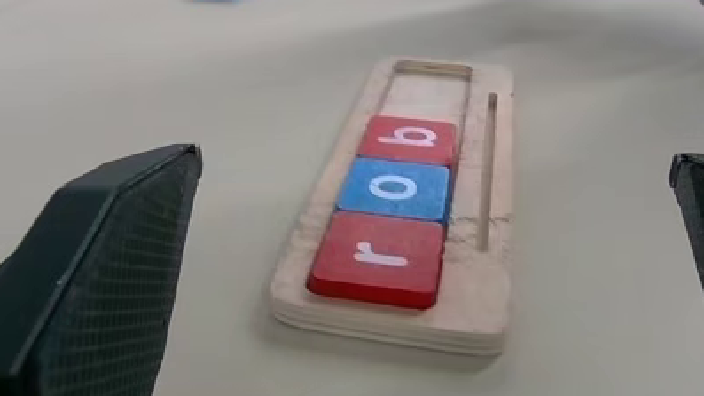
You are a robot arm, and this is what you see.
If a hook dragged the pale wooden tray @ (x=469, y=320) horizontally until it lined up with the picture's centre, would it move right or left?
Left.
Is it true that the pale wooden tray @ (x=469, y=320) is anywhere but the right half of the image?
No.
